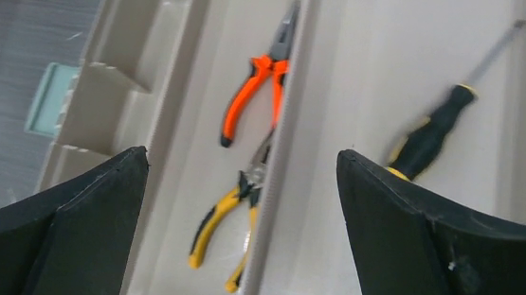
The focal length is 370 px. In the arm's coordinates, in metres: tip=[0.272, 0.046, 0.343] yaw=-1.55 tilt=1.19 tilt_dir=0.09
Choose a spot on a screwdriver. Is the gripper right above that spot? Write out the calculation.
Screwdriver: at (420, 147)
Where the gripper would land: (267, 182)
Gap right in the image ≈ 0.100 m
Gap up in the image ≈ 0.022 m
Image right, in the arm's axes = (cos(yaw), sin(yaw)) = (cos(-1.55), sin(-1.55)) = (0.021, -1.000)
Image up, in the arm's axes = (-sin(yaw), cos(yaw)) = (1.000, 0.021)
Move = gap right × image right + gap up × image up = 0.100 × (0.021, -1.000) + 0.022 × (1.000, 0.021) = (0.024, -0.100) m
Target = tip + move = (0.272, 0.046) + (0.024, -0.100) = (0.296, -0.054) m
Length of the move = √(0.024² + (-0.100)²) = 0.103 m
Lined up (within 0.02 m)? 0.103 ≥ 0.02, so no
